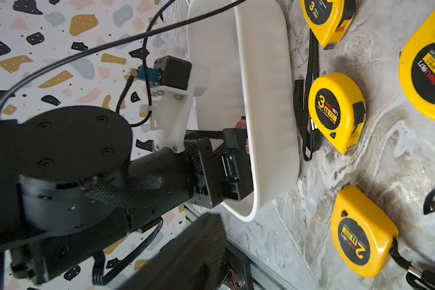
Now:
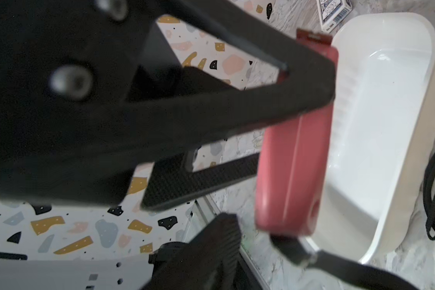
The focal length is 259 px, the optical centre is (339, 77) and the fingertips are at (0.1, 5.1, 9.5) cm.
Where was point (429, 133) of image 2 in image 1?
[277, 77]
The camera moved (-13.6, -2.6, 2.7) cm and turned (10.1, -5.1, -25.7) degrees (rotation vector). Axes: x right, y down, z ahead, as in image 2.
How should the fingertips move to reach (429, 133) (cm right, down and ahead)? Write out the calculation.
Match in image 1: (277, 77)
Lens distortion: small
With the camera's turn undone = (277, 77) rotated by (-10.1, 5.1, 25.7) degrees = (296, 99)
Shift in x = 296 - 429 = -133 px
Pixels from centre = 296 - 339 = -43 px
Depth = (focal length * move right - pixels from centre * move ahead) / shift = (259 * (-13.6) - (-43) * 2.7) / (-133) = (-3522.4 - (-116.1)) / (-133) = -3406.3 / (-133) = 25.6 cm
Right of the camera: about 8.8 cm
Down from the camera: about 5.2 cm
From the fingertips = (right, down, depth) - fingertips = (8.8, 5.2, 25.6) - (0.1, 5.1, 9.5) = (8.7, 0.1, 16.1) cm
Between the fingers? no
